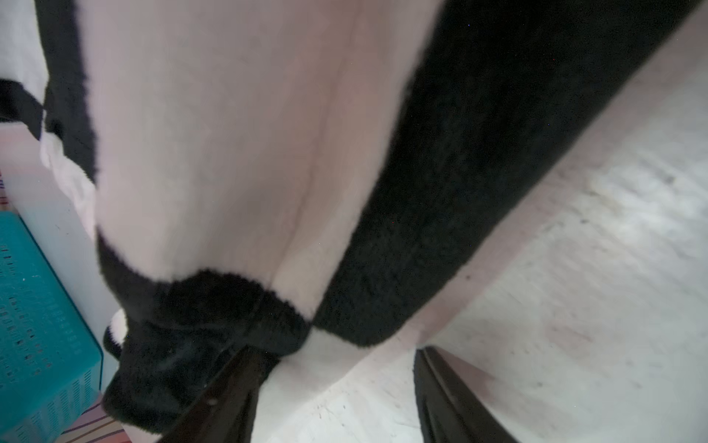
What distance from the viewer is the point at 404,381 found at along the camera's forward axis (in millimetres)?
107

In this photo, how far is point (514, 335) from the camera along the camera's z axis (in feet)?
0.266

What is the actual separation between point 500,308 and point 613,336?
2.7cm

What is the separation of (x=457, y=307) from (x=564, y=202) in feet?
0.144

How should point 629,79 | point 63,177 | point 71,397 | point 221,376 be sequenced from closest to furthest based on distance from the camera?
1. point 629,79
2. point 221,376
3. point 63,177
4. point 71,397

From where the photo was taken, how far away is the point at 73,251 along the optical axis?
0.988 ft

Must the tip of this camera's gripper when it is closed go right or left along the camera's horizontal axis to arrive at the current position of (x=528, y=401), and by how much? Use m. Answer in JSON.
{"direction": "right", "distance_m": 0.061}

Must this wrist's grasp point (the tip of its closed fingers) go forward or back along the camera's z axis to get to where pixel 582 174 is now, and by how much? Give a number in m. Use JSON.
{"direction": "back", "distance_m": 0.032}

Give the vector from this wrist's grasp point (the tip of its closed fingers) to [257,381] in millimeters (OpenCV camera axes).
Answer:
(-34, 5, -2)

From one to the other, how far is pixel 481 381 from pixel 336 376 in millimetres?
67

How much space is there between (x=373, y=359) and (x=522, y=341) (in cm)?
6.0

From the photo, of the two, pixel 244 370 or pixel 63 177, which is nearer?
pixel 244 370

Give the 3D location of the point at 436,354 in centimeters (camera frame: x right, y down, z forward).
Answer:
(3.1, 4.3, 8.5)

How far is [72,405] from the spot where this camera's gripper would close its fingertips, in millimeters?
553

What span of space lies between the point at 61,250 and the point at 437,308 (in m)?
0.476

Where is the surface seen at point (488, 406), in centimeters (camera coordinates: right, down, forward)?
(5.2, 6.3, 9.1)

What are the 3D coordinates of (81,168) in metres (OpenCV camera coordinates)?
(-0.225, -0.042, 0.210)

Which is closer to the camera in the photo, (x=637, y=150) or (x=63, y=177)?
(x=637, y=150)

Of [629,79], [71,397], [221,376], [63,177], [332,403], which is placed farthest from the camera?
[71,397]

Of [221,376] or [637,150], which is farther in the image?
[221,376]

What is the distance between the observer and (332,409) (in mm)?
135

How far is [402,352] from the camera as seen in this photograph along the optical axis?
0.104 metres

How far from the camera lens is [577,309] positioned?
0.071 metres

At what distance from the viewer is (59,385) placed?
0.319 meters

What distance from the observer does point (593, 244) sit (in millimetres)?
66

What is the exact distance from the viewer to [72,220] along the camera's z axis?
0.277m

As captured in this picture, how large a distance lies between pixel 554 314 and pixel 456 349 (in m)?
0.033
